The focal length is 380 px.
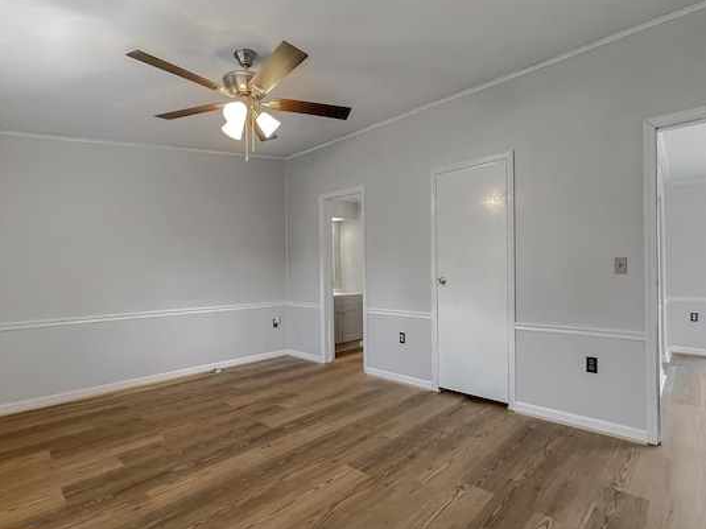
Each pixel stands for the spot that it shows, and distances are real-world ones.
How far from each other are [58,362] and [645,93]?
17.5ft

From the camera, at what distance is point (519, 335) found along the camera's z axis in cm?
302

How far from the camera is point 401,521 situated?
70.2 inches

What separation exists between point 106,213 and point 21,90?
136cm

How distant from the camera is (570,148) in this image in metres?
2.76

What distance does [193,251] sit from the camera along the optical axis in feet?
14.8

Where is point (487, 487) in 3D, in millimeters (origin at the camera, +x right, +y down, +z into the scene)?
(740, 1228, 2040)

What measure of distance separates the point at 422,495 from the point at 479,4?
8.95 ft

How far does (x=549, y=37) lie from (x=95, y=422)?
446cm

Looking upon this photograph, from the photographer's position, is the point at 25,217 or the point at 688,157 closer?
the point at 25,217

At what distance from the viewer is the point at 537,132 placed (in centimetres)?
291

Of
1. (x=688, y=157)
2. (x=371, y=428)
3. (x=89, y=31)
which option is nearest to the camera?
(x=89, y=31)

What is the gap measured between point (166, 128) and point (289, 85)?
1559mm

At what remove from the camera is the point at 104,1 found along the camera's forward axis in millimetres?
2007

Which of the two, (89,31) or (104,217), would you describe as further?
(104,217)

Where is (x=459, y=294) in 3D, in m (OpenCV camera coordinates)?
(0.98, 0.28, 3.43)

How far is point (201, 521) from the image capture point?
1.81 metres

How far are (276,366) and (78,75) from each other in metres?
3.41

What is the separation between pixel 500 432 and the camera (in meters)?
2.70

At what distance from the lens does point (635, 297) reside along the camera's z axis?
97.7 inches

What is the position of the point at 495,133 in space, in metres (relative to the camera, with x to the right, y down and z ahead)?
(1.19, -1.09, 3.16)

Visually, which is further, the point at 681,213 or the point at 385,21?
the point at 681,213

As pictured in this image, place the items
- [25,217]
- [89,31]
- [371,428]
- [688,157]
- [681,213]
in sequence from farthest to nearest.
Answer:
[681,213] > [688,157] > [25,217] > [371,428] > [89,31]
